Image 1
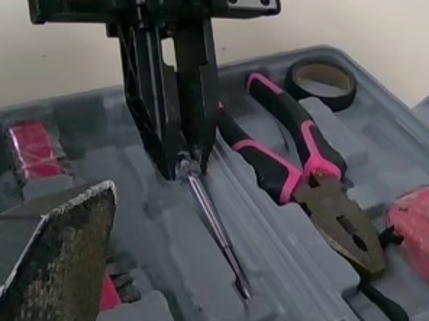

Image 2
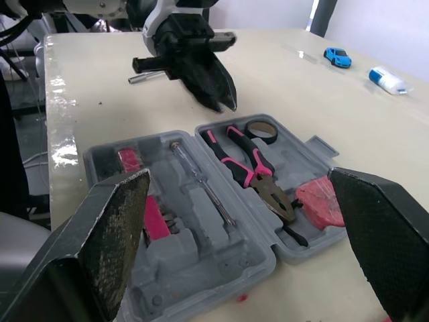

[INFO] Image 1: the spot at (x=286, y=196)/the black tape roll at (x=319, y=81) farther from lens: the black tape roll at (x=319, y=81)
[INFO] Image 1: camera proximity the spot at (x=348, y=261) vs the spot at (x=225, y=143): the spot at (x=348, y=261)
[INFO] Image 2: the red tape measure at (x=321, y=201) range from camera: 25.4 centimeters
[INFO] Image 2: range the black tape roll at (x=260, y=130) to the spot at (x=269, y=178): 9.4 centimeters
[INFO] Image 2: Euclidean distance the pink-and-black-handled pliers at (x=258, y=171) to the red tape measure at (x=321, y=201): 6.8 centimeters
